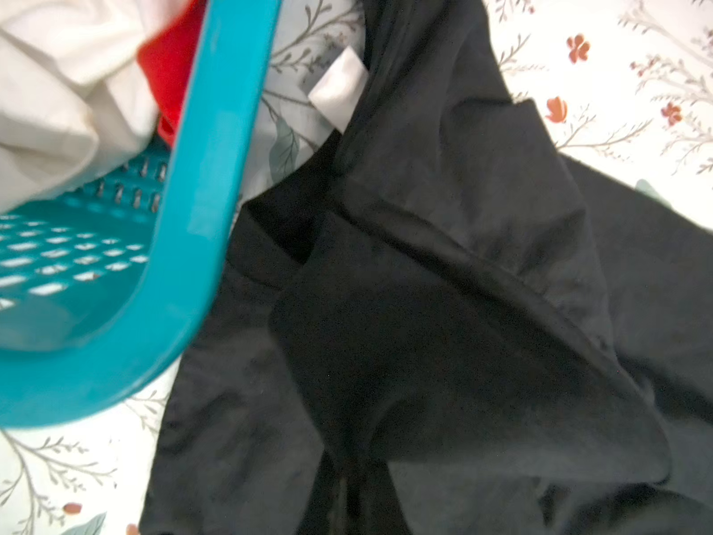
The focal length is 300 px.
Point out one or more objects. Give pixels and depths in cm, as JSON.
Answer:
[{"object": "white t-shirt", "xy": [6, 116], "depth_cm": 11.4}, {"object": "teal perforated basket", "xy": [199, 185], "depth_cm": 6.0}]

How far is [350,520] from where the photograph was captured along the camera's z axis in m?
0.063

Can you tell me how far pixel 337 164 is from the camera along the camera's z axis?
0.491 ft

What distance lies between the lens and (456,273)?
15.1cm

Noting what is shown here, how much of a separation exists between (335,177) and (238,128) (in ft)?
0.309

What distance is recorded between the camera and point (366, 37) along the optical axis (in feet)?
0.550

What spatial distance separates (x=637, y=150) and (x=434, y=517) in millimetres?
240

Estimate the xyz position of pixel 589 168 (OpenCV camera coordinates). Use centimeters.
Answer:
(14.1, -5.6, 18.4)

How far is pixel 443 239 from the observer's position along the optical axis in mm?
150

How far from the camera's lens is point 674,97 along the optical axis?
0.648 feet

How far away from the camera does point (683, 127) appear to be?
198 mm

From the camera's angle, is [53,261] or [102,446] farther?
[102,446]

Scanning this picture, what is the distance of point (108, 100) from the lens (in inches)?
4.87

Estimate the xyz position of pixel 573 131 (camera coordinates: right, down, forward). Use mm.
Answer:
(133, -78, 187)

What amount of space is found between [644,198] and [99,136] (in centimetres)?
29.0

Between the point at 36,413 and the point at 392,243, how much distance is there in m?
0.128

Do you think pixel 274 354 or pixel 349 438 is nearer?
pixel 349 438

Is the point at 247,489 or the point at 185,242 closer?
the point at 185,242
